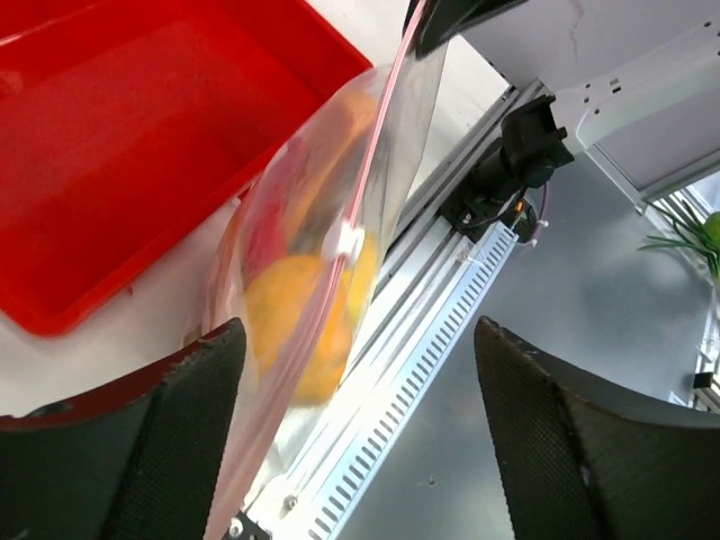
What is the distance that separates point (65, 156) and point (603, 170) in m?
0.816

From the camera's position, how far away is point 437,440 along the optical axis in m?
0.474

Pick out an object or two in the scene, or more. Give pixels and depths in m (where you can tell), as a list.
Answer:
- zipper [375, 146]
- bag [294, 263]: 0.231 m

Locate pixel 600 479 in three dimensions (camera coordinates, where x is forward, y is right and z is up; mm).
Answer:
(71, 38, -34)

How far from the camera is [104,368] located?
14.31 inches

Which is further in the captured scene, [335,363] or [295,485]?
[295,485]

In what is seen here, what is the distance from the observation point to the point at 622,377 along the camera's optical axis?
0.635 meters

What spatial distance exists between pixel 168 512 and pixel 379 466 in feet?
1.249

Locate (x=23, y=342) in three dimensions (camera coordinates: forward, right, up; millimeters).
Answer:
(347, -272, -55)

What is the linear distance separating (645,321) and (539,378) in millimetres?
734

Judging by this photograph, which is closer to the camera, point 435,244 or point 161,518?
point 161,518

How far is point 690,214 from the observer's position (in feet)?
2.836

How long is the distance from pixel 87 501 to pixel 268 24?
0.585 metres

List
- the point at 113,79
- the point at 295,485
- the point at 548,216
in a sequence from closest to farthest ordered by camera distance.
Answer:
the point at 295,485 < the point at 113,79 < the point at 548,216

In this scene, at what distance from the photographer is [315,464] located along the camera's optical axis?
0.412 metres

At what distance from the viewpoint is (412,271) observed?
0.538 metres

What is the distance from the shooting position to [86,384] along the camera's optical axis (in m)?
0.354

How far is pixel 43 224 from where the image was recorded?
1.243ft
